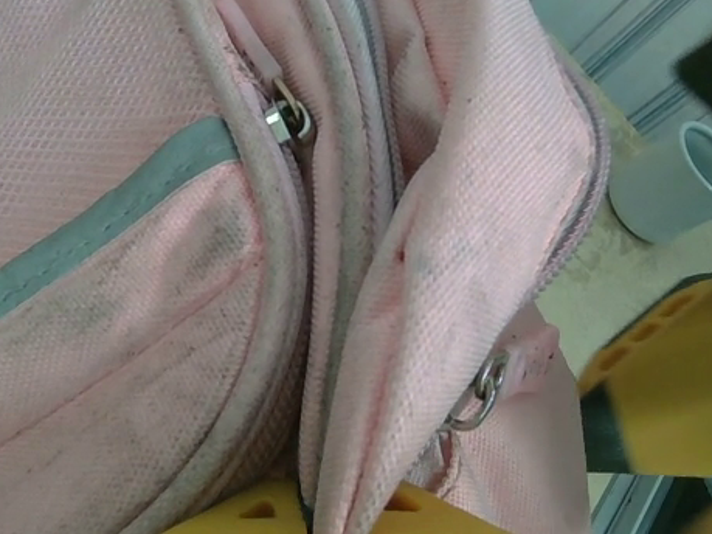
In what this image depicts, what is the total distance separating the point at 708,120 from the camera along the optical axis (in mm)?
622

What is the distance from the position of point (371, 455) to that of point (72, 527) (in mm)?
44

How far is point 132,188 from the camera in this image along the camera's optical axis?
0.296 feet

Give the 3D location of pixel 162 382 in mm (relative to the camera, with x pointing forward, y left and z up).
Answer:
(83, 27, -16)

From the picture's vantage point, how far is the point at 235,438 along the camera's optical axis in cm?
8.0

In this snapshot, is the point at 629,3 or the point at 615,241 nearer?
the point at 615,241

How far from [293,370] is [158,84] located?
0.162ft

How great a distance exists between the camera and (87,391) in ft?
0.28

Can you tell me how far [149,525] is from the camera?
0.08 meters

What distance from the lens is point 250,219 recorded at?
87mm

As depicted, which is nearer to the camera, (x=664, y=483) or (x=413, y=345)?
(x=413, y=345)

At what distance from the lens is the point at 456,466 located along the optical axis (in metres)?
0.10

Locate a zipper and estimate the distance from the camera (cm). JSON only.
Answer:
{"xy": [289, 115], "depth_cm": 9.1}

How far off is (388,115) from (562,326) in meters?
0.37

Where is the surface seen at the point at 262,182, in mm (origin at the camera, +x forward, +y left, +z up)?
(87, 13, 12)

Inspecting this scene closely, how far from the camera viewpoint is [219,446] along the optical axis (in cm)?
8.0

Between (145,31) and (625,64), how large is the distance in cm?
65.2

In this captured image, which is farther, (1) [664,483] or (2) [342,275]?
(1) [664,483]
